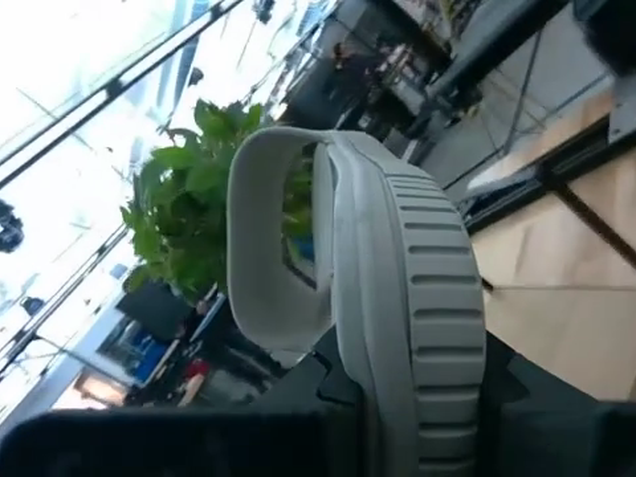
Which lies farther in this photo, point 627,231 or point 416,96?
point 416,96

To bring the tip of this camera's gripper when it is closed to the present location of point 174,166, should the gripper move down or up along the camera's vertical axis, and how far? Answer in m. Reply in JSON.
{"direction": "up", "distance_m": 0.084}

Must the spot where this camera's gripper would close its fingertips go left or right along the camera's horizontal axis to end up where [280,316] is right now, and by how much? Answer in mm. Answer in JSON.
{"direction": "left", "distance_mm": 35}

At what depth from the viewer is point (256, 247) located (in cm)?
17.6

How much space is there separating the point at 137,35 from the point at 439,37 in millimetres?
3505

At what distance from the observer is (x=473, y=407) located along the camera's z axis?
6.4 cm

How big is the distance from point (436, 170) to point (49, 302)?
358.6 cm

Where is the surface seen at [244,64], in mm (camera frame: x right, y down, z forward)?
(-669, -1611, 4055)

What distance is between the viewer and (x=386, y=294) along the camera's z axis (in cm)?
7.3

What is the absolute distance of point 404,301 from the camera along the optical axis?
0.239 ft

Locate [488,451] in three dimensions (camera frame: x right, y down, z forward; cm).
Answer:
(2.5, 3.1, 6.1)

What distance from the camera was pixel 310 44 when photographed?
414.8cm

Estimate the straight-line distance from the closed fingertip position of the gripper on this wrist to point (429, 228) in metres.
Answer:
0.04

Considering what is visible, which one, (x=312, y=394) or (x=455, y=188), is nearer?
(x=312, y=394)

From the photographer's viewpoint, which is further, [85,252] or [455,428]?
[85,252]

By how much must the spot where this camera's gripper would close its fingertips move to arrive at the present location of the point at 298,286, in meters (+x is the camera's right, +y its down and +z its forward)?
(-0.028, 0.000, 0.069)

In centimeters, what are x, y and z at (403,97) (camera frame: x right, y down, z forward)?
(86.2, -141.4, 425.0)

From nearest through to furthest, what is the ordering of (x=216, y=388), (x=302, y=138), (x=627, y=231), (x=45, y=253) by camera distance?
(x=302, y=138) → (x=627, y=231) → (x=216, y=388) → (x=45, y=253)

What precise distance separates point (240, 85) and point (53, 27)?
144.8 cm

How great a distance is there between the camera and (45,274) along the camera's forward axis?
4.05 m

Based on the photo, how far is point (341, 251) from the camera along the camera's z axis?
8.2 cm

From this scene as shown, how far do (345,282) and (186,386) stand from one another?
3129 millimetres

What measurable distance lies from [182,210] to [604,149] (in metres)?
0.47

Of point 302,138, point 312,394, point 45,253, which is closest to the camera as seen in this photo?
point 312,394

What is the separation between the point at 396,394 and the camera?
0.07 metres

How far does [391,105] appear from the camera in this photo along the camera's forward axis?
4223mm

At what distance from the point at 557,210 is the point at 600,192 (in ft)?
0.20
